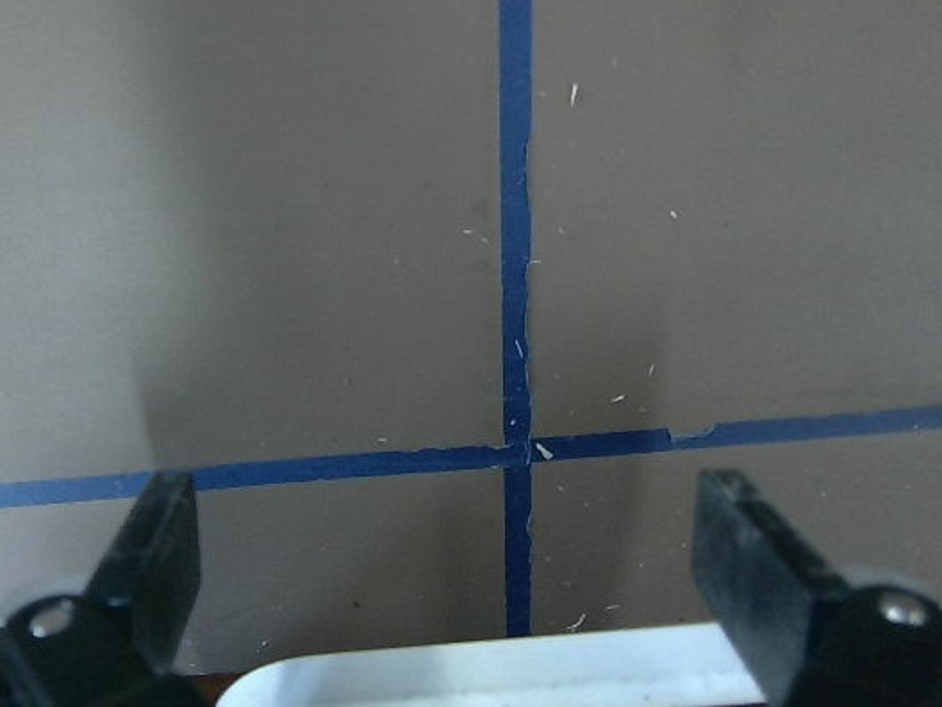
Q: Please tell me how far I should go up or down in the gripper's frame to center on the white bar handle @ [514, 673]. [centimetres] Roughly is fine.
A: 3 cm down
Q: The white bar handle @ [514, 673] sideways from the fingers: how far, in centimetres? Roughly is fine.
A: 1 cm to the right
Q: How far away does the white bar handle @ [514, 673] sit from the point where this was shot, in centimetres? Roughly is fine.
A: approx. 15 cm
